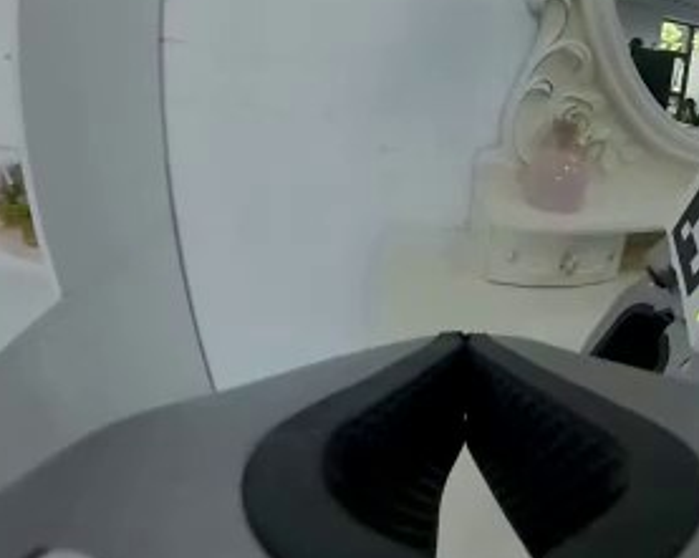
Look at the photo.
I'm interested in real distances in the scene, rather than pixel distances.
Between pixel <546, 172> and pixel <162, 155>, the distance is 57 cm.
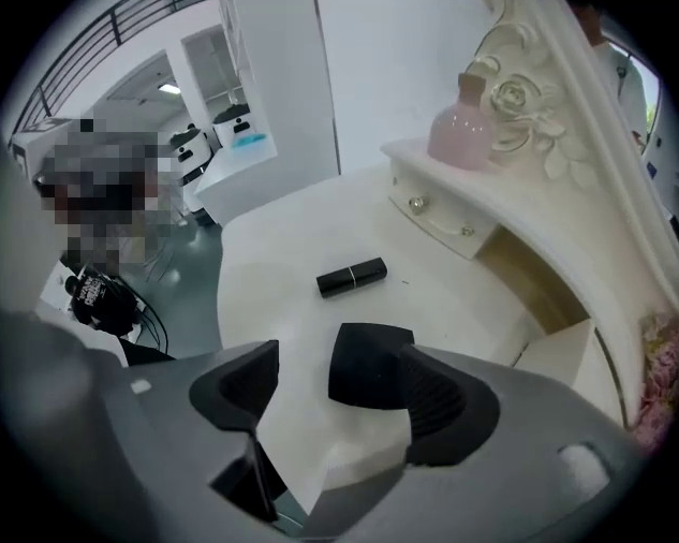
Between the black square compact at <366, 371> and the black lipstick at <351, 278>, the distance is 9 cm.
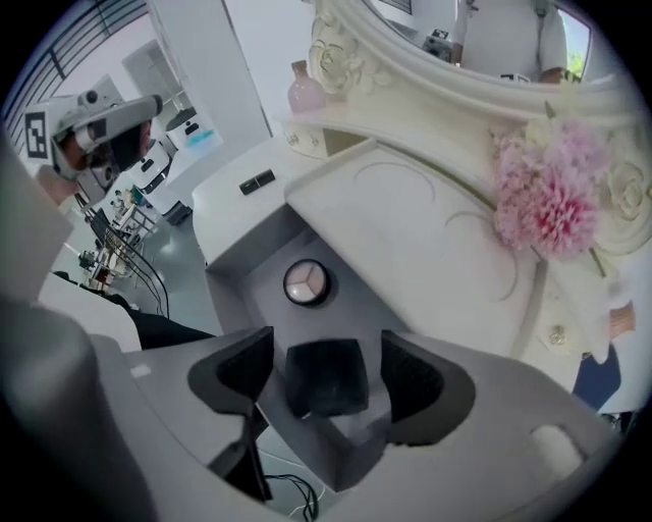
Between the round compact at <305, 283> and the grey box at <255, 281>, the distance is 8 cm.
